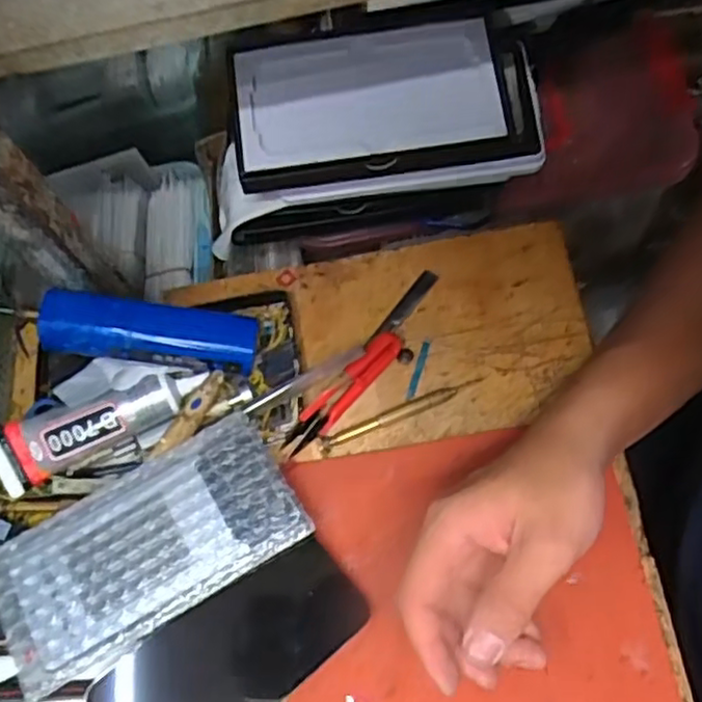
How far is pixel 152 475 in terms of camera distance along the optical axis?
406 millimetres

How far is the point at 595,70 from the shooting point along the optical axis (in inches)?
21.17

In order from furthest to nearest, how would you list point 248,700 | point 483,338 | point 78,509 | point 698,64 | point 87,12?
point 698,64 → point 483,338 → point 78,509 → point 248,700 → point 87,12

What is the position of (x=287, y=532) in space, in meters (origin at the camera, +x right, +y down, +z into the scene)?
(-0.035, 0.101, 0.382)

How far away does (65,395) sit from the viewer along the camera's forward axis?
1.444 feet

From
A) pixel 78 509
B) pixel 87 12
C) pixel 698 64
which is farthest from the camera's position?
pixel 698 64

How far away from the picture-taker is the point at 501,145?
18.09 inches

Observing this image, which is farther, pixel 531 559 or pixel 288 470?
pixel 288 470

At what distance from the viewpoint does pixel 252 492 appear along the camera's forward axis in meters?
0.39

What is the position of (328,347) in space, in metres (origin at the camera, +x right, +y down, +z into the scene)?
(-0.015, -0.002, 0.471)

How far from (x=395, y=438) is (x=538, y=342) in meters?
0.11

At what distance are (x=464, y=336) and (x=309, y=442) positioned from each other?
4.78 inches

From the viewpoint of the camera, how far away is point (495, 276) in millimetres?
471

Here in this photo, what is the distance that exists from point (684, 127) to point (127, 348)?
42.7cm

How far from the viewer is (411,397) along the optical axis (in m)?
0.44

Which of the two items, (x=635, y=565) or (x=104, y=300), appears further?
(x=104, y=300)

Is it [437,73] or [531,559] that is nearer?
[531,559]

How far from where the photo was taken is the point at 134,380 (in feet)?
1.42

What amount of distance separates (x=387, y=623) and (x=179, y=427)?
171 mm

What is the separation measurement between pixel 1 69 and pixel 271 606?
299 millimetres

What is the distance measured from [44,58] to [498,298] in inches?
11.46

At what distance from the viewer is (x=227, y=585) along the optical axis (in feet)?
1.22

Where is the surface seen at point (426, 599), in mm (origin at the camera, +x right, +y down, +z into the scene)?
(35, 117, 322)
